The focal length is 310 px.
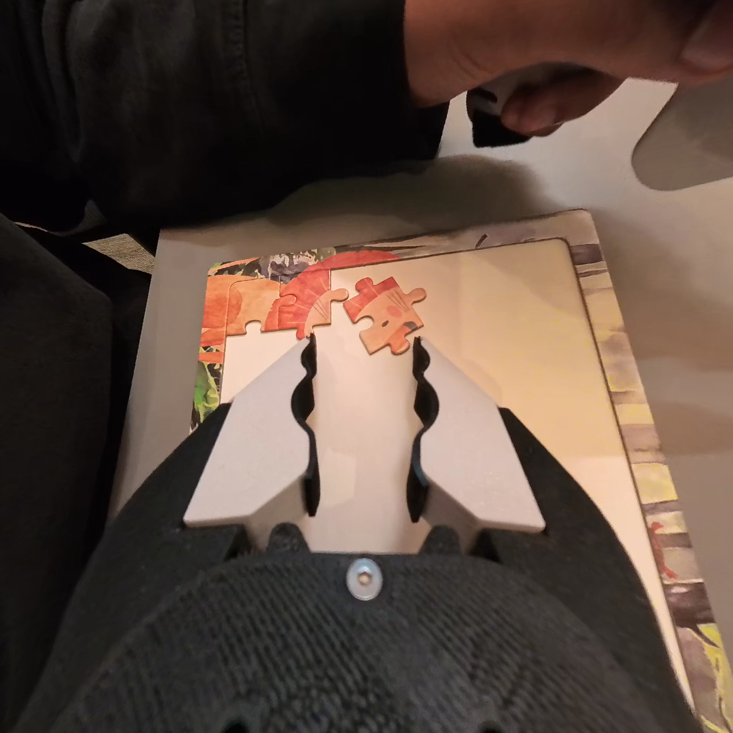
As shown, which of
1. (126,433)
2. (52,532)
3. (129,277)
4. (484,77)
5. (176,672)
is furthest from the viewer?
(129,277)

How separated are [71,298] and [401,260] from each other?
18.5 cm

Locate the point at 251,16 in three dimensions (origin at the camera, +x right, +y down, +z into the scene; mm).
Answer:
(-48, -146, 128)

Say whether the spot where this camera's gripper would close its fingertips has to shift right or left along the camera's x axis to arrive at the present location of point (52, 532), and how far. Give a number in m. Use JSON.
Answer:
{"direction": "left", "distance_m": 0.144}

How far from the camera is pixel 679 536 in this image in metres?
0.116

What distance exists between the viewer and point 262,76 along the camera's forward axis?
5.38 inches

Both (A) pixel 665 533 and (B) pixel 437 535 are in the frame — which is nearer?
(B) pixel 437 535

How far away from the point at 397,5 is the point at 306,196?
104mm

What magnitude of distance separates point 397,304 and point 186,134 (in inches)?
5.64

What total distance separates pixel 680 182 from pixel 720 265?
67 mm

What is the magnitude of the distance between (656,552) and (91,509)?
0.836 feet

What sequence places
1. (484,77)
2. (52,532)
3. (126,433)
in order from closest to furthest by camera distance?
(484,77), (52,532), (126,433)

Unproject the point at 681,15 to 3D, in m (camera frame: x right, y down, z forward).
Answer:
(0.076, -0.085, 0.075)

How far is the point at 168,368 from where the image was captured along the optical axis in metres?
0.179

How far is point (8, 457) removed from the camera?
0.134m

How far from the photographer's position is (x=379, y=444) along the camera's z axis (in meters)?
0.146

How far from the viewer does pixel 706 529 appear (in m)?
0.115

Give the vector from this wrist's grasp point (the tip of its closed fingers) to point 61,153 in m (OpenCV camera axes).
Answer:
(-0.198, -0.123, 0.046)

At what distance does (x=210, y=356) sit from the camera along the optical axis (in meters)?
0.176

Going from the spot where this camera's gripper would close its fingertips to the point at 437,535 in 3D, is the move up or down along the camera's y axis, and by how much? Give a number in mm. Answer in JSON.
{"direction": "down", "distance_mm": 47}

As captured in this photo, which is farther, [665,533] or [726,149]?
[665,533]

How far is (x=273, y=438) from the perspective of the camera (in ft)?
0.265

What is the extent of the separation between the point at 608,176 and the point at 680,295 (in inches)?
2.90

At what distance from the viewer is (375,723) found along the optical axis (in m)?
0.037

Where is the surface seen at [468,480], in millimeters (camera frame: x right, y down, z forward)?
(23, 26, 70)

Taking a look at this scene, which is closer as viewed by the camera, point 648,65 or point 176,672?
point 176,672

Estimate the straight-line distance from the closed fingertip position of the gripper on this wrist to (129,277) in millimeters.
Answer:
189
